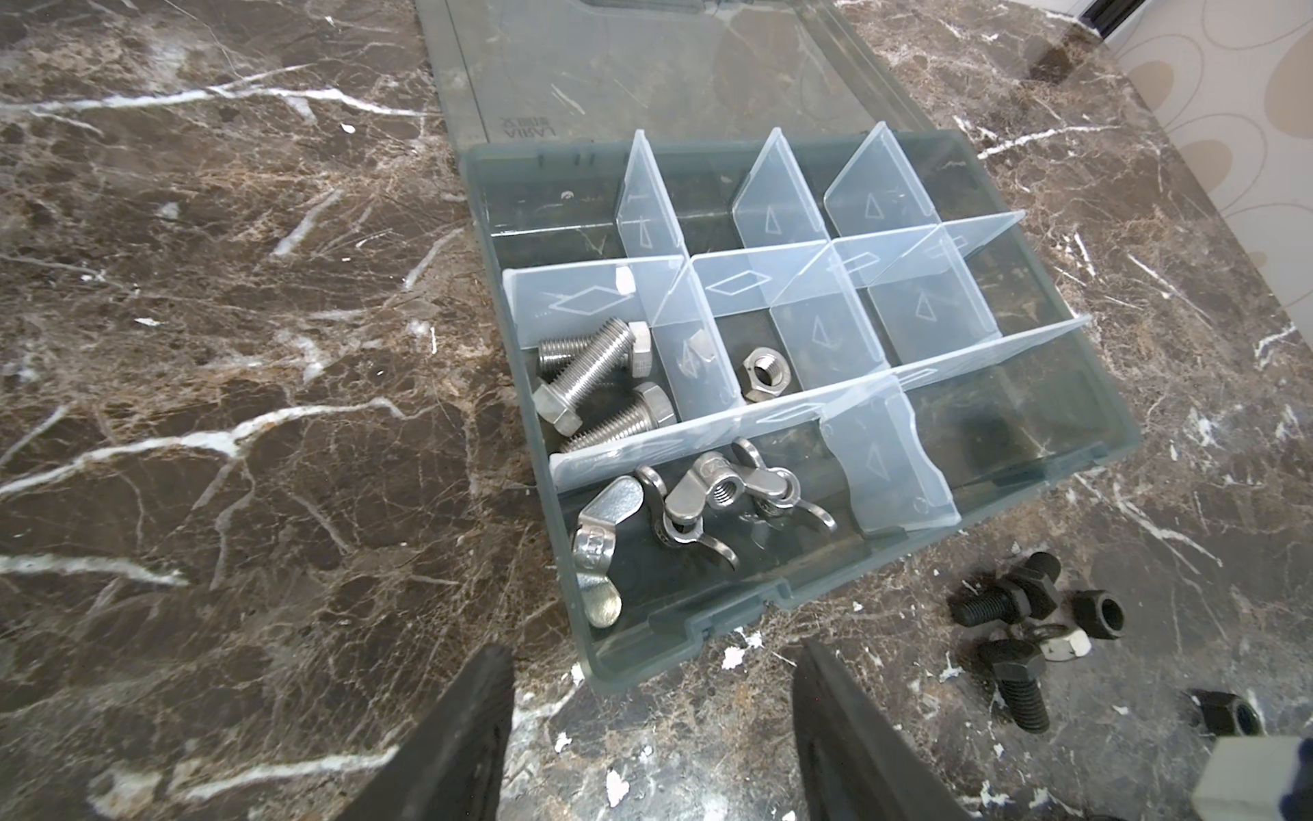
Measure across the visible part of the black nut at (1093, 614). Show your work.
True size ≈ 2.5 cm
Edge pixels: (1073, 614), (1123, 614)
Apparent size = 1123 - 1073 = 50 px
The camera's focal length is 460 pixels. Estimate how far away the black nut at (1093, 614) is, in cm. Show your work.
Distance = focal length * true size / apparent size = 460 * 2.5 / 50 = 23.0 cm
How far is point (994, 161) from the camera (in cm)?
37.8
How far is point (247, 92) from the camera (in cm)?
22.3
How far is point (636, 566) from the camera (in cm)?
19.6
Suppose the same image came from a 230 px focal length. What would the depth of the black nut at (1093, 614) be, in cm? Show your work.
Distance = focal length * true size / apparent size = 230 * 2.5 / 50 = 11.5 cm
